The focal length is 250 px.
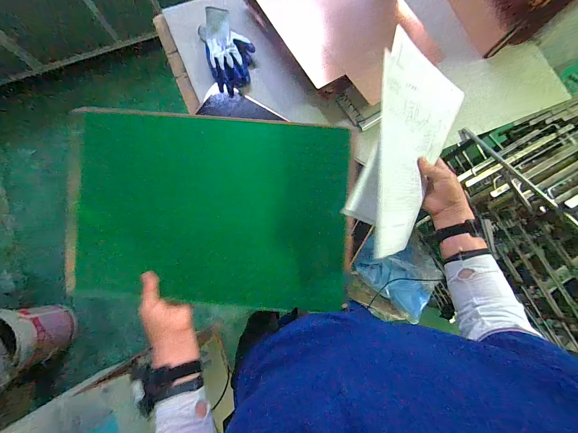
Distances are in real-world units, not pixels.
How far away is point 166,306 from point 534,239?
2.933 feet

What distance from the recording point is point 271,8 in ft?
2.286

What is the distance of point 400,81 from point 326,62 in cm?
32.6

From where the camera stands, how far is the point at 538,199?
0.616 metres

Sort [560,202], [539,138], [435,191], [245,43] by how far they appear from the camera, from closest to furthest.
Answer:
[435,191], [560,202], [245,43], [539,138]

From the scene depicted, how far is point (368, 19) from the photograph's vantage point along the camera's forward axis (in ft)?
2.502

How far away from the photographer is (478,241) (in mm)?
452

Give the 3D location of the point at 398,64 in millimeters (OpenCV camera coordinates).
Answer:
(177, -245, 404)

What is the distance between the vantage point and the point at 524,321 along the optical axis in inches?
14.60

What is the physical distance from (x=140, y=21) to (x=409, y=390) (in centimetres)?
111.9

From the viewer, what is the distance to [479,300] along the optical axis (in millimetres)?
404

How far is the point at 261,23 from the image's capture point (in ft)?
2.382

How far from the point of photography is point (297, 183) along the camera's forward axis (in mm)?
562

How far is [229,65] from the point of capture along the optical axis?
67.4 centimetres

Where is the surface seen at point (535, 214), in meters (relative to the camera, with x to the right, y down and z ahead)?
(0.620, -0.005, 0.631)

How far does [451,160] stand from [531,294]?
718 millimetres

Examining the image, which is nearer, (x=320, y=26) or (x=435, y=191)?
(x=435, y=191)

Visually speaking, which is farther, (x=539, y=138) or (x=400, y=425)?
(x=539, y=138)

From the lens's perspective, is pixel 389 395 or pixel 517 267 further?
pixel 517 267

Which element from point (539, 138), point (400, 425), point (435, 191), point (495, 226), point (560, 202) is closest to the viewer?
point (400, 425)

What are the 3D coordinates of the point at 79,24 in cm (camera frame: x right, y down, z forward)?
(-53.9, -49.4, 64.4)

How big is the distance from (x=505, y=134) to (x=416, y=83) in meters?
0.979

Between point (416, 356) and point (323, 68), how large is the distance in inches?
26.22
